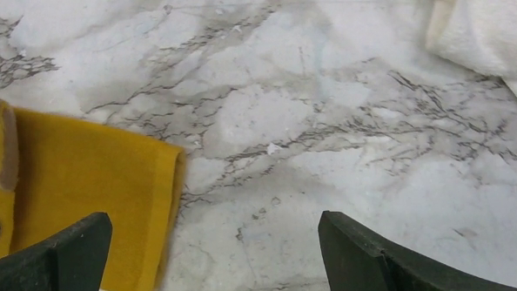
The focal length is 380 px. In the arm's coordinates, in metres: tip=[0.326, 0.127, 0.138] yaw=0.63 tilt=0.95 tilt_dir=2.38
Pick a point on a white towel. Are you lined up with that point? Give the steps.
White towel: at (513, 27)
Where the gripper would land if lowered vertically: (263, 206)
Gap right in the picture ≈ 0.147 m
Gap up in the picture ≈ 0.102 m
Picture right, in the arm's axes = (cos(yaw), sin(yaw)) = (cos(0.63), sin(0.63)) = (0.808, 0.589)
Picture up, in the arm's axes = (-sin(yaw), cos(yaw)) = (-0.589, 0.808)
Move = gap right * picture right + gap up * picture up = 0.147 * (0.808, 0.589) + 0.102 * (-0.589, 0.808) = (0.059, 0.169) m
New position = tip + move = (0.326, 0.127) + (0.059, 0.169) = (0.385, 0.296) m
Length of the move = sqrt(0.059^2 + 0.169^2) = 0.179 m
Lined up (within 0.02 m)? 0.179 >= 0.02, so no
